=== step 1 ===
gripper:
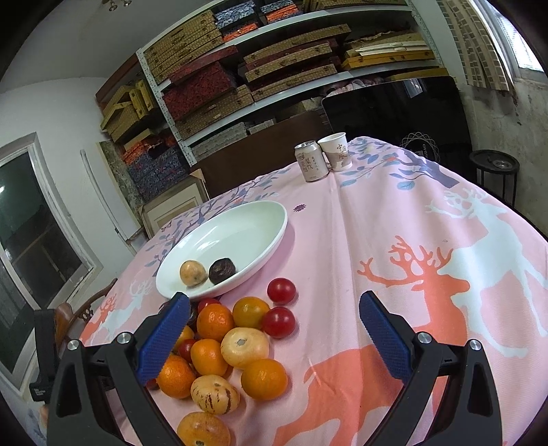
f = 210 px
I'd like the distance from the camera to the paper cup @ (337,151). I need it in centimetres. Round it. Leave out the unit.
45

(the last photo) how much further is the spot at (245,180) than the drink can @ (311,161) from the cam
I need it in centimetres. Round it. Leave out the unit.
81

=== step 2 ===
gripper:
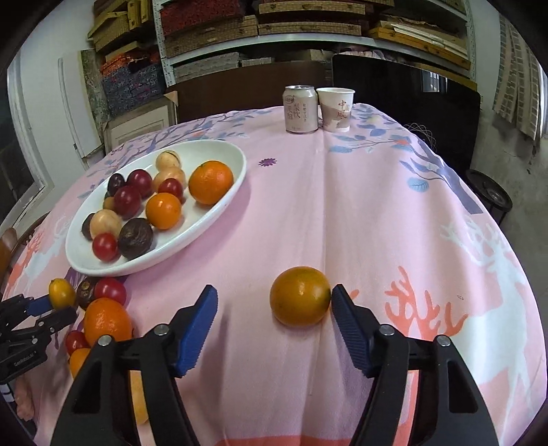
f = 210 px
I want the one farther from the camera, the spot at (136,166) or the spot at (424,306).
spot at (136,166)

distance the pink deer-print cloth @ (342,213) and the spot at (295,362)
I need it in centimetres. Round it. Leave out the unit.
14

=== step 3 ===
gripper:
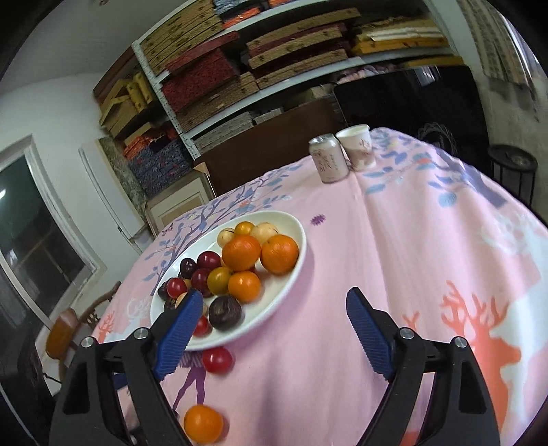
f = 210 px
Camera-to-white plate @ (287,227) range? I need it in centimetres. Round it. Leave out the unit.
30

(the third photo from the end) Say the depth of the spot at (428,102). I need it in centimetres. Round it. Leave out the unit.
82

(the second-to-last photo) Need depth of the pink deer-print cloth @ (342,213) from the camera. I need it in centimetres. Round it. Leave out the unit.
19

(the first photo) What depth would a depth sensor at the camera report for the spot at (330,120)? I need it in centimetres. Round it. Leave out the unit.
99

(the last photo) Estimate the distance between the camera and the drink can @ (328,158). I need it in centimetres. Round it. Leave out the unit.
38

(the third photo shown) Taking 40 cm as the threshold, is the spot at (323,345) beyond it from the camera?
nope

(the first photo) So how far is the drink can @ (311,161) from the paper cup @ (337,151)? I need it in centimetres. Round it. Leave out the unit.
7

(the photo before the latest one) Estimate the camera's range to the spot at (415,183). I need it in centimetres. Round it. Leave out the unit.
21

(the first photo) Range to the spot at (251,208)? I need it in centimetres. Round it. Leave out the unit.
43

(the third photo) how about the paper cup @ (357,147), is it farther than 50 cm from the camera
nope

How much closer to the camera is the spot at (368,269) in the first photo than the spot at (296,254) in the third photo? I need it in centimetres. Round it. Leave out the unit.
4

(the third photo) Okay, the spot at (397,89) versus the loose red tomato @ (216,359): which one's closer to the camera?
loose red tomato @ (216,359)

